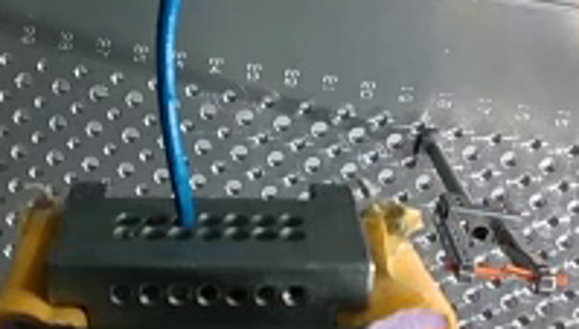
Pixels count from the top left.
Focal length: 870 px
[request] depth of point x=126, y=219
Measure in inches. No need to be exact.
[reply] 5 inches
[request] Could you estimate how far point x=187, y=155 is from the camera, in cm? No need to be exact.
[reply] 47 centimeters
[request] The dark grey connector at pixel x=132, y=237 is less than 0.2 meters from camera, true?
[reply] yes
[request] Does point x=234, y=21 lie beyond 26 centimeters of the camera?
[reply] yes
